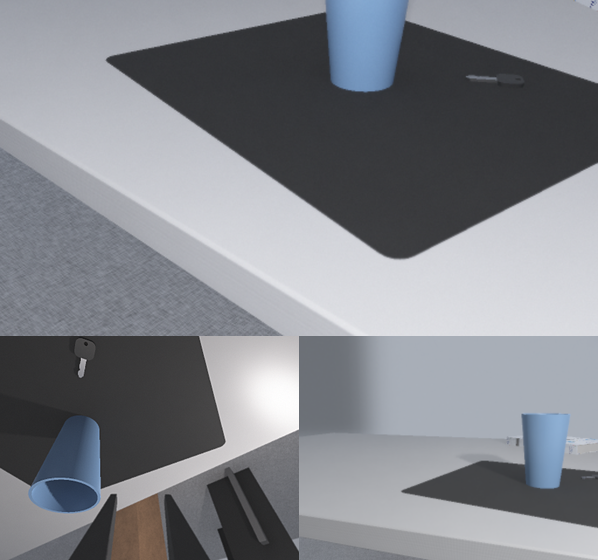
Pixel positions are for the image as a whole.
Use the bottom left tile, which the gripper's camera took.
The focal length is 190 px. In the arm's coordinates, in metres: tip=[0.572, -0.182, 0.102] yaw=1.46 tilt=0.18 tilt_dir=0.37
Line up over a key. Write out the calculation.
Key: pixel (83, 352)
Going straight down, the gripper lands at: (130, 365)
Offset right in the image ≈ -0.049 m
Offset up in the image ≈ 0.016 m
Image right, in the arm's axes = (cos(yaw), sin(yaw)) = (cos(1.46), sin(1.46)) = (0.111, 0.994)
Image up, in the arm's axes = (-sin(yaw), cos(yaw)) = (-0.994, 0.111)
Move = offset right * image right + offset up * image up = -0.049 * (0.111, 0.994) + 0.016 * (-0.994, 0.111) = (-0.021, -0.047) m
Goal = tip + move = (0.572, -0.182) + (-0.021, -0.047) = (0.551, -0.229) m
Distance to move = sqrt((-0.021)^2 + (-0.047)^2) = 0.051 m
Lined up to begin with (within 0.02 m)? 0.051 >= 0.02, so no
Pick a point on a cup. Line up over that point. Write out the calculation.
Cup: pixel (71, 465)
Going straight down, the gripper lands at: (130, 365)
Offset right in the image ≈ -0.063 m
Offset up in the image ≈ -0.061 m
Image right, in the arm's axes = (cos(yaw), sin(yaw)) = (cos(1.46), sin(1.46)) = (0.111, 0.994)
Image up, in the arm's axes = (-sin(yaw), cos(yaw)) = (-0.994, 0.111)
Move = offset right * image right + offset up * image up = -0.063 * (0.111, 0.994) + (-0.061) * (-0.994, 0.111) = (0.054, -0.069) m
Goal = tip + move = (0.572, -0.182) + (0.054, -0.069) = (0.626, -0.251) m
Distance to move = sqrt(0.054^2 + (-0.069)^2) = 0.088 m
Lined up to begin with (within 0.02 m)? 0.088 >= 0.02, so no
